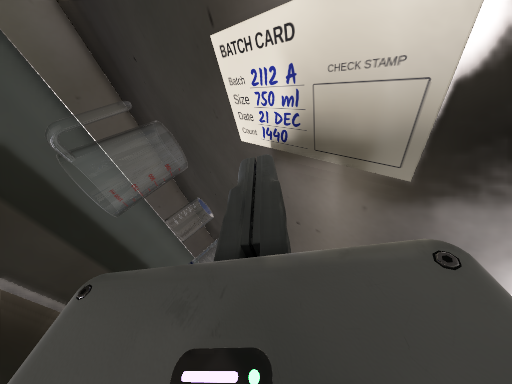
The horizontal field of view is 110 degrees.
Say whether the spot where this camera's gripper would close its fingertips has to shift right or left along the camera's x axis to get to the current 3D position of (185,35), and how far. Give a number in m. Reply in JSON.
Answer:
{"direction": "left", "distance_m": 0.057}

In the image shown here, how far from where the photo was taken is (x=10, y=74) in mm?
327

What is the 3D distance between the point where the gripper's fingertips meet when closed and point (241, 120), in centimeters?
3.5

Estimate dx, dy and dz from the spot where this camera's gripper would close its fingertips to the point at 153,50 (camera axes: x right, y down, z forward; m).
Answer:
(-0.109, -0.118, 0.042)

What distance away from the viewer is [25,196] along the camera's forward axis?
0.385 metres

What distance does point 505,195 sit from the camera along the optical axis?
0.066m

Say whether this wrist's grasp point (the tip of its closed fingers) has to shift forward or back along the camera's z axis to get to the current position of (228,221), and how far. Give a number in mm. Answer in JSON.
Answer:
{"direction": "back", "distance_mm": 64}

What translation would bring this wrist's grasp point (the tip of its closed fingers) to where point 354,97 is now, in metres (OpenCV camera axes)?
(0.041, -0.015, -0.062)

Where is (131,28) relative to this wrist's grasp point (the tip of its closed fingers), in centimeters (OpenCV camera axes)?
(-13.5, -14.5, 4.8)

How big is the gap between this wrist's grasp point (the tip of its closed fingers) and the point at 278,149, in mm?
16

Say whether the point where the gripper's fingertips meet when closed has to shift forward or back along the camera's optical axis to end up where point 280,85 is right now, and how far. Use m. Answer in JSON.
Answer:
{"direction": "back", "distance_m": 0.039}

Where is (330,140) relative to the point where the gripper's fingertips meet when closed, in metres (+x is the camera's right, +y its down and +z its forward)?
(0.039, -0.001, -0.041)

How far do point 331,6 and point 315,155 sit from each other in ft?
0.222

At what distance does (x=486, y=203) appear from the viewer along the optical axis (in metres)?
0.071

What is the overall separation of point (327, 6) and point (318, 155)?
0.067 m

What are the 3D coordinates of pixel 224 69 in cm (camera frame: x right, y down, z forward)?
(-2.2, -8.7, 12.9)

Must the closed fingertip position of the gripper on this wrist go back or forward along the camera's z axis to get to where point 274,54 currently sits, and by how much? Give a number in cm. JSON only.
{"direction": "back", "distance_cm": 4.7}

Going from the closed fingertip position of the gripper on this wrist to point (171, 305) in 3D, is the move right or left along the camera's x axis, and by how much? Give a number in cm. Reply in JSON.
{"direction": "left", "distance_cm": 2.4}

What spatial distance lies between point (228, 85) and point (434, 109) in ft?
0.398

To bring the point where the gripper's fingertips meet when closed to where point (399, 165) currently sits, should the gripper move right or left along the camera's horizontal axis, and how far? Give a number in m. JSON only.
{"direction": "right", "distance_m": 0.064}
